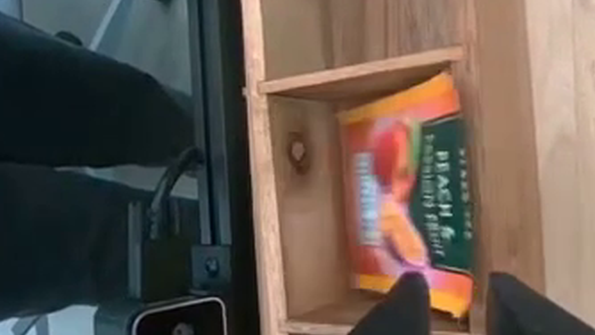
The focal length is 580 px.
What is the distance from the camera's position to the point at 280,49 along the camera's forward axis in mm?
193

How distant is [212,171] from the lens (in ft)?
0.891

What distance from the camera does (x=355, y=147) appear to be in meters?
0.199

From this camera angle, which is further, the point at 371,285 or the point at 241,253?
the point at 241,253

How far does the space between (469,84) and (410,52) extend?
6.1cm

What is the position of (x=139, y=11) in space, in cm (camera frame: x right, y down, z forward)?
(-38.2, -38.7, 156.9)

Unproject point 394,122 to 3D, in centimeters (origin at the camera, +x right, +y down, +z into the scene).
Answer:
(3.0, -1.4, 17.6)

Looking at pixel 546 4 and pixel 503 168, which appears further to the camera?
pixel 546 4

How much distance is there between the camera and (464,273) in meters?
0.150

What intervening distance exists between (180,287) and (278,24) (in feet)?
0.387

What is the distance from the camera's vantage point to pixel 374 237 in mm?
191

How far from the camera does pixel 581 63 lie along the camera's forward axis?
0.566 feet

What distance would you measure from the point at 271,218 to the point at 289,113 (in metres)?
0.035

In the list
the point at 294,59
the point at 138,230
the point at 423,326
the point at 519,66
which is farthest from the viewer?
the point at 138,230

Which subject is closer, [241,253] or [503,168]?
[503,168]

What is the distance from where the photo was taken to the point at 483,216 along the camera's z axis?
14.5 cm

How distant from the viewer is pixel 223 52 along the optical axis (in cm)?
26.5

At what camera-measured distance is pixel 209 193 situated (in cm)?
27.1

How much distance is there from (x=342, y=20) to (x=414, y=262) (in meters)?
0.094

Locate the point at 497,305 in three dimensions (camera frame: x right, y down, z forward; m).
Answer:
(0.033, 0.023, 0.090)

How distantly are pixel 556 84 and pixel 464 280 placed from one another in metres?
0.075

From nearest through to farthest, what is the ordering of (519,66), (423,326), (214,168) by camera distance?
1. (423,326)
2. (519,66)
3. (214,168)
